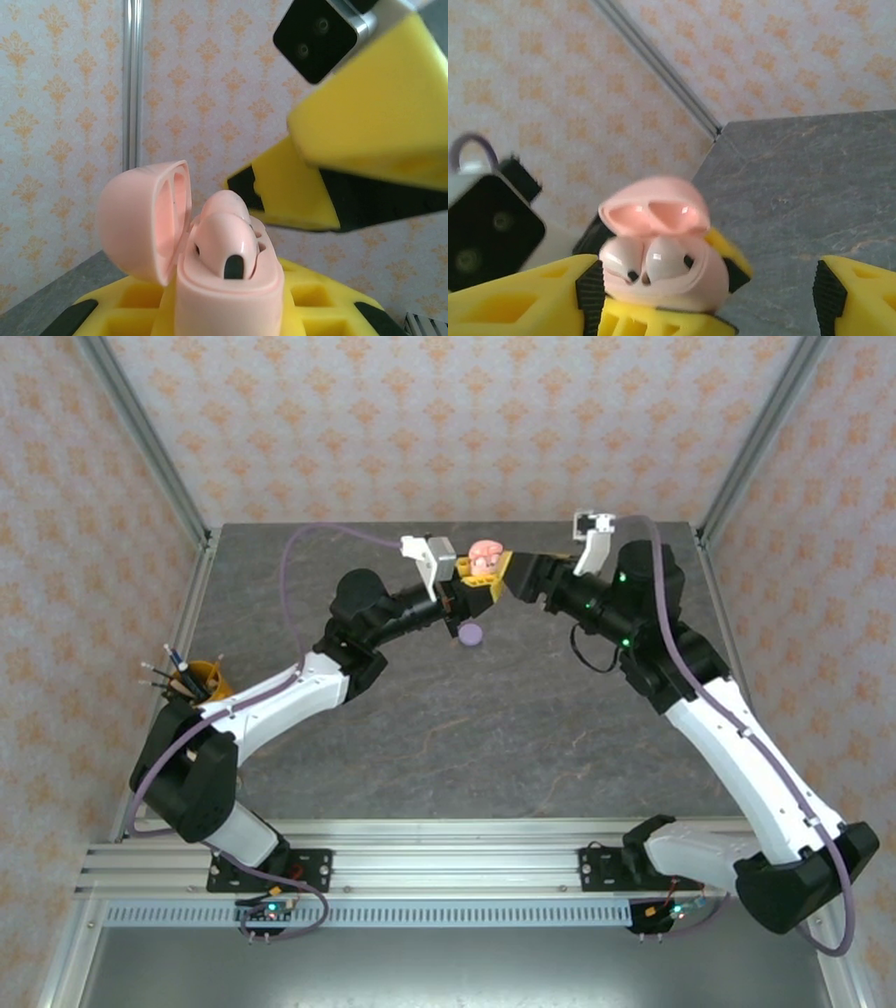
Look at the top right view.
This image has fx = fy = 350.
Operator: Is the case at (663, 273) positioned less than 0.53 inches from the arm's fingertips?
Robot: No.
